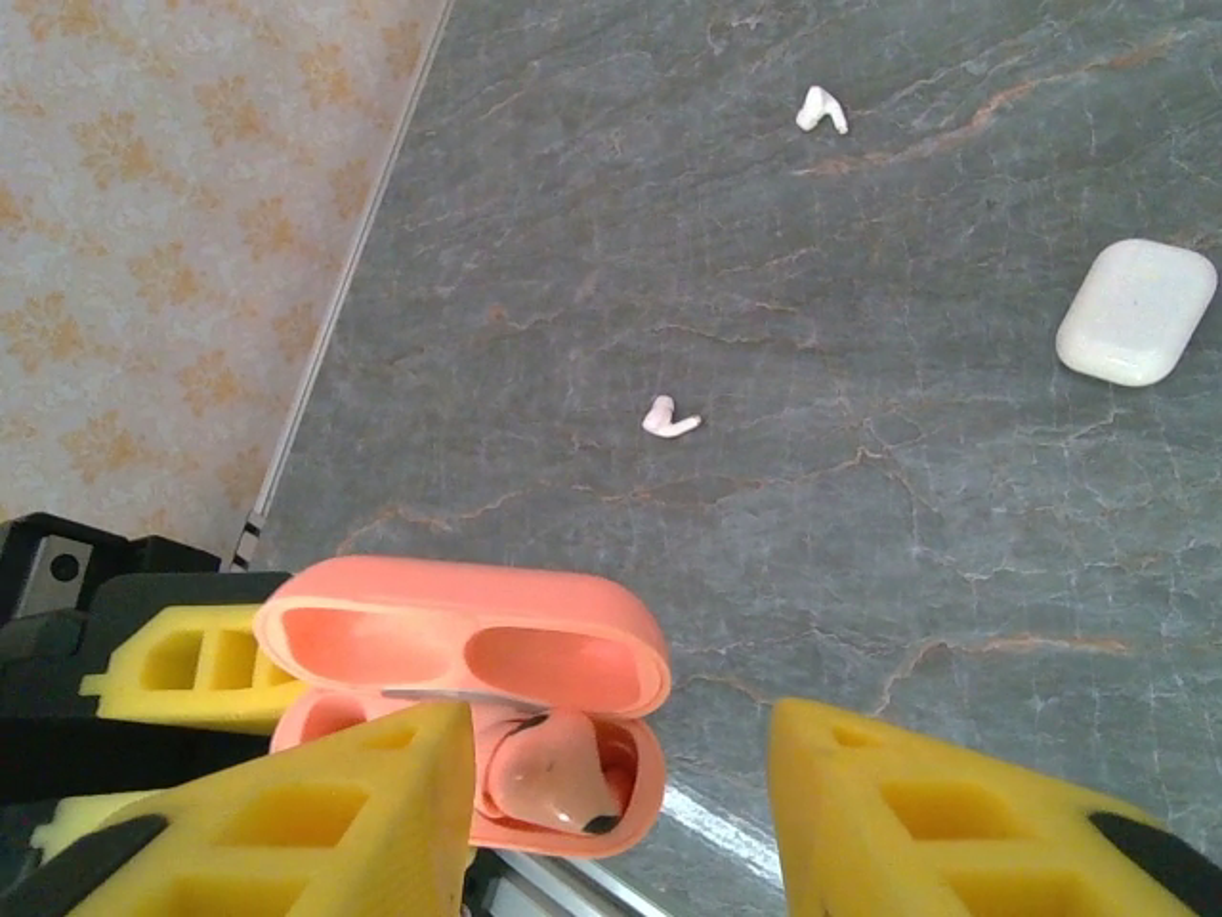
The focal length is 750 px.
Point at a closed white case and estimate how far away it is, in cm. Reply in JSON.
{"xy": [1137, 310], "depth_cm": 30.2}
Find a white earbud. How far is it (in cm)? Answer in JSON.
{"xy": [669, 417], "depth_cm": 42.2}
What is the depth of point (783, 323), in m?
0.404
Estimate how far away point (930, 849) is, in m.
0.059
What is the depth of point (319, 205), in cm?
67.5
